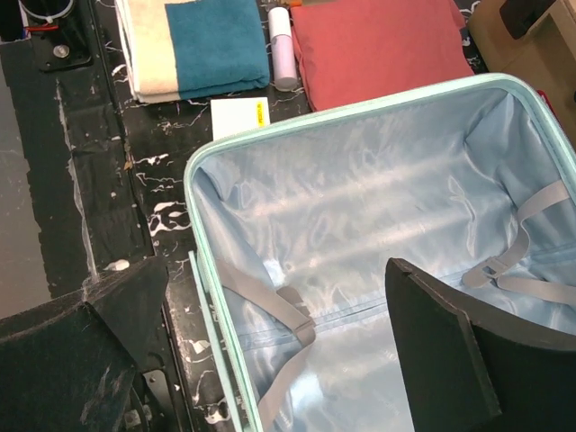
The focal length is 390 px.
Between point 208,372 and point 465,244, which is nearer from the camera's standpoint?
point 208,372

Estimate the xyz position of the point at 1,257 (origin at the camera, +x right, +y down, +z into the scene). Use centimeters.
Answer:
(-33.9, 5.0, 46.0)

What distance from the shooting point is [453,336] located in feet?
0.288

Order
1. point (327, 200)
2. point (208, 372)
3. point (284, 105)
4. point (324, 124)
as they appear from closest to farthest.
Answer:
1. point (324, 124)
2. point (208, 372)
3. point (327, 200)
4. point (284, 105)

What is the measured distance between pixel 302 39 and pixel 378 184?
9.14 inches

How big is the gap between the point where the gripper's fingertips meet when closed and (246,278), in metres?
0.281

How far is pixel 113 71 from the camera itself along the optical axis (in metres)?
0.532

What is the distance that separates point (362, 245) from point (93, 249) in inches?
13.01

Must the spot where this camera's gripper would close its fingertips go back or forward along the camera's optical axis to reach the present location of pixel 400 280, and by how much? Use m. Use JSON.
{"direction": "back", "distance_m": 0.020}

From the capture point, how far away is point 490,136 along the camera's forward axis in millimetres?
508

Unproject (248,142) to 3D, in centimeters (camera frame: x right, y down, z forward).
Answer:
(-4.0, -7.6, 40.4)

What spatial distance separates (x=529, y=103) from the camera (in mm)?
454

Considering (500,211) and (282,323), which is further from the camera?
(500,211)

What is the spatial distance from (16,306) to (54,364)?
461 mm

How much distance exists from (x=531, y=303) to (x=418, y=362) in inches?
18.19

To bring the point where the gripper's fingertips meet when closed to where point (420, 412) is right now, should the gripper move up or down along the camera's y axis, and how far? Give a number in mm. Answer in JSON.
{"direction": "down", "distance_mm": 37}

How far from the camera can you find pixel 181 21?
517 millimetres

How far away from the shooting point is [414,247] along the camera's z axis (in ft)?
1.631

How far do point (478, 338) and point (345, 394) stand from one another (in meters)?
0.403

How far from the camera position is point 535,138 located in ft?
1.507

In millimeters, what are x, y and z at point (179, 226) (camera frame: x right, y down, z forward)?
(-136, 13, 490)

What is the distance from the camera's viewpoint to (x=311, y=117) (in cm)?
40.9

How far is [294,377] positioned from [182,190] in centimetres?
26.5

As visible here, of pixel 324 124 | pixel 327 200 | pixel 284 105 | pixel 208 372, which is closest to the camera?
pixel 324 124

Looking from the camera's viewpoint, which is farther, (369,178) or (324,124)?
(369,178)

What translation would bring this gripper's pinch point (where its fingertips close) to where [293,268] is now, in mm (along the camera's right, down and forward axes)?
(13, 44, 318)

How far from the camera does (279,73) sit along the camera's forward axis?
52.7 cm
